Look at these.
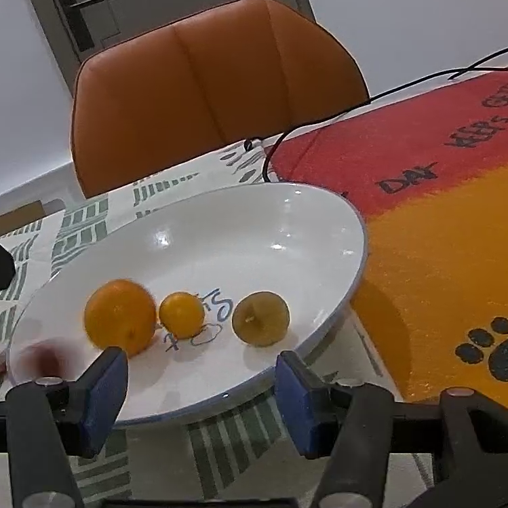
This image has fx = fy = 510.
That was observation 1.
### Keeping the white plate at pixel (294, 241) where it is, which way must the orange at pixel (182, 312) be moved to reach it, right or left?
Right

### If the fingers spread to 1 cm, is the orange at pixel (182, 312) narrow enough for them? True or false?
False

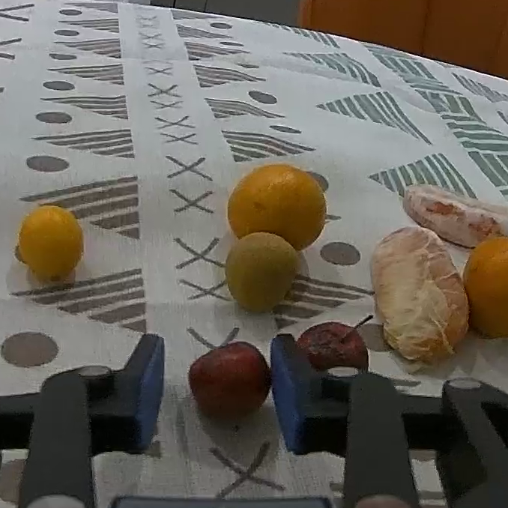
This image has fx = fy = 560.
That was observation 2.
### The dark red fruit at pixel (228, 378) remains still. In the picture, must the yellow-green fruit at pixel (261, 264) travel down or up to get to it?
Down

